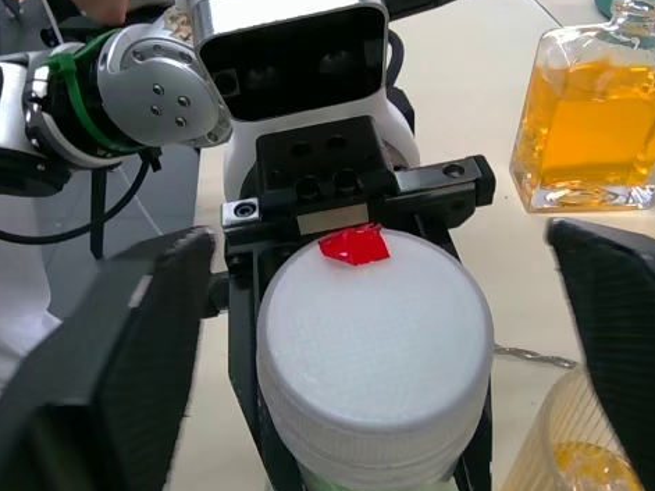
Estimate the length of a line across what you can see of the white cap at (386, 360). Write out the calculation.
Physical span ≈ 3.8 cm
Edge pixels: (257, 360), (491, 360)
Apparent span = 491 − 257 = 234 px
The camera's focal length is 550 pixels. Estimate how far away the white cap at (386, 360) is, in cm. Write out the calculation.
Depth = focal length × physical span ÷ apparent span = 550 × 3.8 ÷ 234 = 8.9 cm
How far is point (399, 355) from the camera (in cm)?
8.9
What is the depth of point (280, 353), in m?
0.089
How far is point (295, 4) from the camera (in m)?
0.108
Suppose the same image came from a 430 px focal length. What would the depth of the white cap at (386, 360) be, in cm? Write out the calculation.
Depth = focal length × physical span ÷ apparent span = 430 × 3.8 ÷ 234 = 7.0 cm
